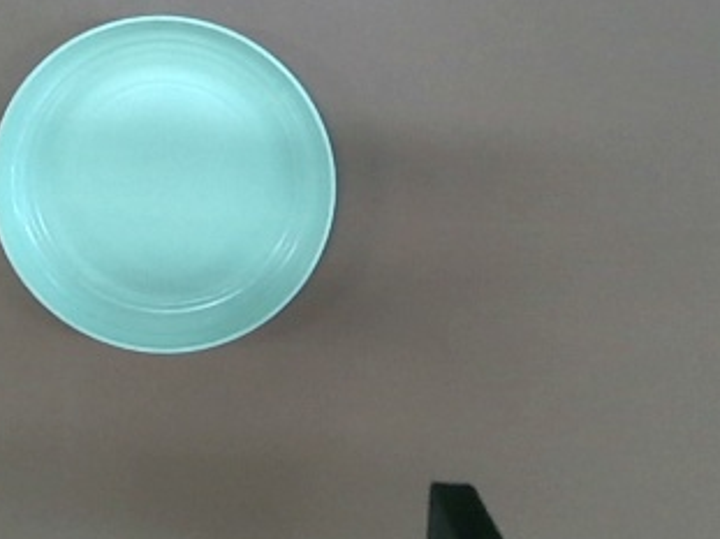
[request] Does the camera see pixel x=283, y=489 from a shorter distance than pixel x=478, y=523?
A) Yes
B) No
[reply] B
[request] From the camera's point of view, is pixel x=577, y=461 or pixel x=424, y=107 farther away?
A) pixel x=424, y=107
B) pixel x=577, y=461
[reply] B
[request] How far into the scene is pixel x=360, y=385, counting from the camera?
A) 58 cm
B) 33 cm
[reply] A
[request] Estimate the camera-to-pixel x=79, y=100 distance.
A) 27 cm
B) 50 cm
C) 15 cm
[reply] B
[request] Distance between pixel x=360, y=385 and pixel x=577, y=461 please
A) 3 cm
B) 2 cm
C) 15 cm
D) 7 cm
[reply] C
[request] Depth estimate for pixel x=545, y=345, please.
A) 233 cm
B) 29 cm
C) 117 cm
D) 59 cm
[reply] D
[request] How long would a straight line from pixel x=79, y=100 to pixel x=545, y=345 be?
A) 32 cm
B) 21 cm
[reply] A
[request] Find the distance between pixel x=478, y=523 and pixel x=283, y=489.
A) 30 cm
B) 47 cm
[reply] B
